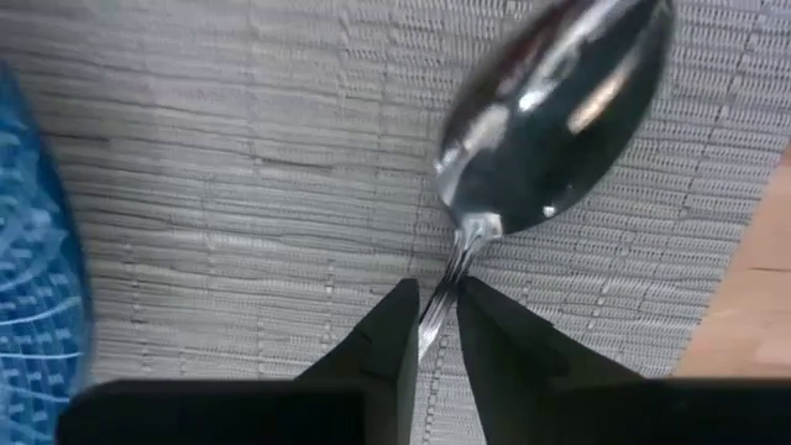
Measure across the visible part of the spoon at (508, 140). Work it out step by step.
Actual span ~ 4.0 cm
Opposite edges: (459, 91), (573, 205)
Apparent span = sqrt((573 - 459)**2 + (205 - 91)**2) = 161 px
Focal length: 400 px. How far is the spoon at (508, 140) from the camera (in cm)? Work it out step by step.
Distance from the camera = focal length * actual span / apparent span = 400 * 4.0 / 161 = 9.9 cm
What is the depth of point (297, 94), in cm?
9.5
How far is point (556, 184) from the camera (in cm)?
9.7
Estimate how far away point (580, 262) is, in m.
0.11
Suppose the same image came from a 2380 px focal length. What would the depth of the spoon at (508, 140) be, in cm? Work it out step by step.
Distance from the camera = focal length * actual span / apparent span = 2380 * 4.0 / 161 = 59.1 cm
